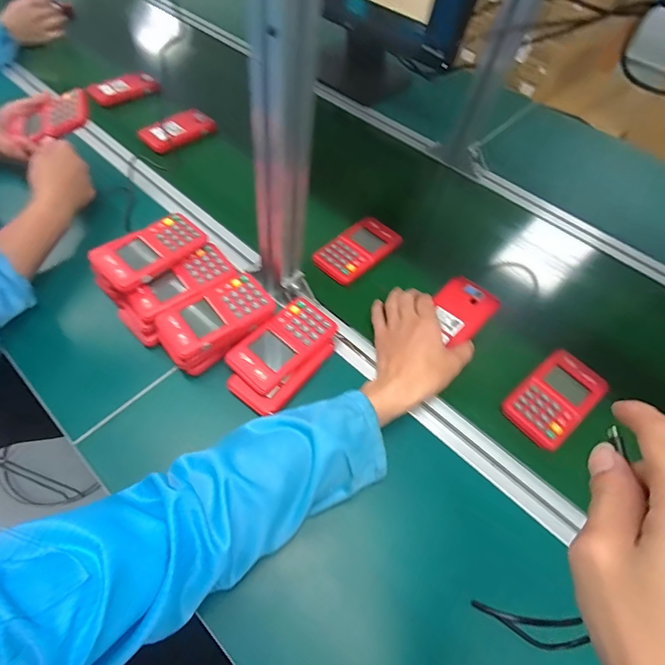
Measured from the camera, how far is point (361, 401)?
408 mm

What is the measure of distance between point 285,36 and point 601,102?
1.560 metres

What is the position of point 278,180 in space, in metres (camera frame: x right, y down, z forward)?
(-0.055, -0.149, 0.397)

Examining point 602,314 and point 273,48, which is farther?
point 602,314

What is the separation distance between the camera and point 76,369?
0.540 m

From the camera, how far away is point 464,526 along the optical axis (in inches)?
16.24

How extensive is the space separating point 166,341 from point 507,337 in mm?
961

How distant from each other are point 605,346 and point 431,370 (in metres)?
0.738

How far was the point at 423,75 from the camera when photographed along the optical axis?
2.682 ft

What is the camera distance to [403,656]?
37.6 cm

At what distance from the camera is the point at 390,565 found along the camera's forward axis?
416mm

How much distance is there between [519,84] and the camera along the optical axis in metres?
1.472

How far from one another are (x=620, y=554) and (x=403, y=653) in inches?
11.48

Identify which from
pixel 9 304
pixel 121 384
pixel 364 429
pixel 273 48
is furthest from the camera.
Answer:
pixel 121 384

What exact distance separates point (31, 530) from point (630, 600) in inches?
12.77

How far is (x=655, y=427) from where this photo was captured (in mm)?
210

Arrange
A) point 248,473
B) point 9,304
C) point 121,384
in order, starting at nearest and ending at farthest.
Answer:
point 248,473, point 9,304, point 121,384

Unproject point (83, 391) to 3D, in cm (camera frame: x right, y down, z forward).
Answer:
(-36.6, 8.7, 55.3)

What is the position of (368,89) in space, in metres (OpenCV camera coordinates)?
(0.073, -0.529, 0.904)

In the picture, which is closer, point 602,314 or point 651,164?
point 651,164

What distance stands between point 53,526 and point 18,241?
0.384 metres

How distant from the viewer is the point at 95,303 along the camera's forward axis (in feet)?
1.752

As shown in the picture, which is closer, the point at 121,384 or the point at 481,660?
the point at 481,660
